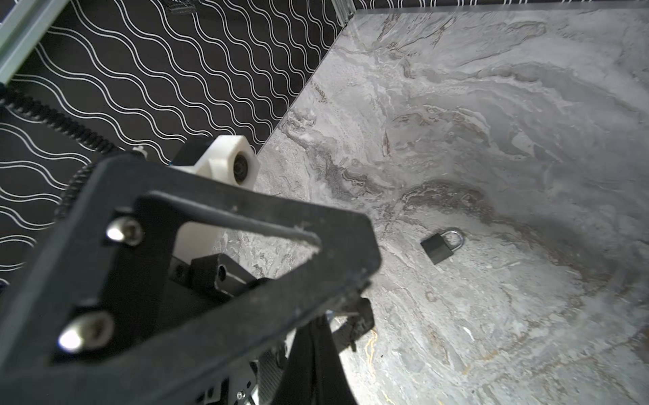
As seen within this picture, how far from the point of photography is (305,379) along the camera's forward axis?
62mm

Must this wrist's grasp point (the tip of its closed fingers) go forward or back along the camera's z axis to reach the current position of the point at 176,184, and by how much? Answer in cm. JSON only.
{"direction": "back", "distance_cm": 2.6}

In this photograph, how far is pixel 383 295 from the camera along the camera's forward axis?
1.073 feet

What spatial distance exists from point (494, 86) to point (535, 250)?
24.0cm

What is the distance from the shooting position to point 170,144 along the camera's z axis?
1.642 feet

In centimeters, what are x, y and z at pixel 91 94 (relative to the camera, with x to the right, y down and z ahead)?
(-37.7, -16.4, 38.7)

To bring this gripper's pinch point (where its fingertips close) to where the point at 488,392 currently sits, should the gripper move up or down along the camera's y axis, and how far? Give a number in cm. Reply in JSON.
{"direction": "down", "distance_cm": 14.6}

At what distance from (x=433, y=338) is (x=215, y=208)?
32.2 centimetres

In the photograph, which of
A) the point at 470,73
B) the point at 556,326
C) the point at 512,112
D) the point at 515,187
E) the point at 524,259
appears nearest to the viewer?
the point at 556,326

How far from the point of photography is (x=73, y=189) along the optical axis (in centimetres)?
7.2

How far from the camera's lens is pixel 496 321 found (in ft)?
0.855

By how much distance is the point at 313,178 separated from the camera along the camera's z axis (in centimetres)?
46.7

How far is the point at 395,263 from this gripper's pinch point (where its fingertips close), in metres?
0.273

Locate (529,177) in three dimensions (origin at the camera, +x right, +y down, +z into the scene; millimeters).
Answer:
(281, -24, 294)

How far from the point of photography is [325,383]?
60mm

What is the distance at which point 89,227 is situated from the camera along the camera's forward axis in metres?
0.058

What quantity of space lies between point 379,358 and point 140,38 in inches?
24.13

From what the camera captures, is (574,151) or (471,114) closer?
(574,151)

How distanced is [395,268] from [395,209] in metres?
0.086

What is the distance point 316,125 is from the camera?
0.520 m

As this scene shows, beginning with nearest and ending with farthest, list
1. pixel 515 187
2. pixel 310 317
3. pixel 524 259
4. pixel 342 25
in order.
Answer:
1. pixel 310 317
2. pixel 524 259
3. pixel 515 187
4. pixel 342 25

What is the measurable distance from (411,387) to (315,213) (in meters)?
0.321

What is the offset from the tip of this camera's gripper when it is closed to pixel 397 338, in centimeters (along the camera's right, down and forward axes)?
(11.3, 12.5, 20.6)

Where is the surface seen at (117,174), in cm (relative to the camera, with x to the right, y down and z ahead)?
(-5.7, -0.6, 6.6)

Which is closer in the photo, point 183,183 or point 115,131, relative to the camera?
point 183,183

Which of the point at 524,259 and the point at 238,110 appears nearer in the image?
the point at 524,259

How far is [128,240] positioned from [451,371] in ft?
1.124
